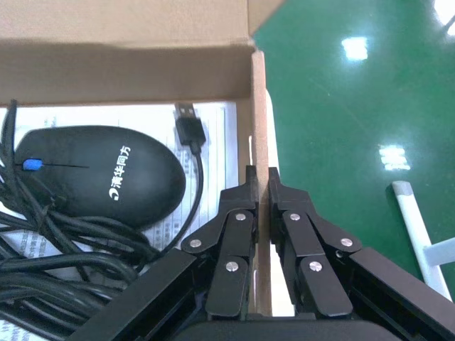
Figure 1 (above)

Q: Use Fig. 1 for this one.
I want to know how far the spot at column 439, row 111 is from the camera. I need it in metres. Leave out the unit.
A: 1.081
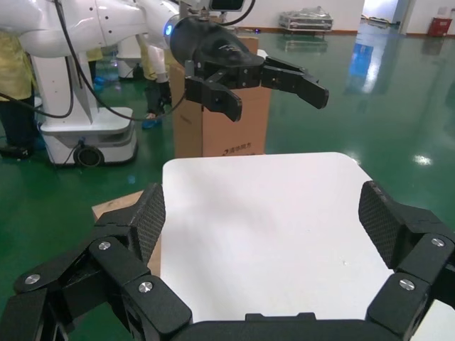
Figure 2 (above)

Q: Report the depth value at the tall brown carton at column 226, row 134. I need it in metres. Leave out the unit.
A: 1.618
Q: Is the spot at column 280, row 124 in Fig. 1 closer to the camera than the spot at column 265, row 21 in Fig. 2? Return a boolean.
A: True
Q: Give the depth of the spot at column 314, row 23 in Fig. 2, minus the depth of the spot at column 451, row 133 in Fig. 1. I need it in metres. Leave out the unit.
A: 4.216
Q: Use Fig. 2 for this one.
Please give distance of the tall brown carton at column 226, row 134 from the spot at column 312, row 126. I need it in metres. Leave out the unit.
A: 1.276
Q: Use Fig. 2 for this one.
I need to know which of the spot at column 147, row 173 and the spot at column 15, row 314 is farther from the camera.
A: spot at column 147, row 173
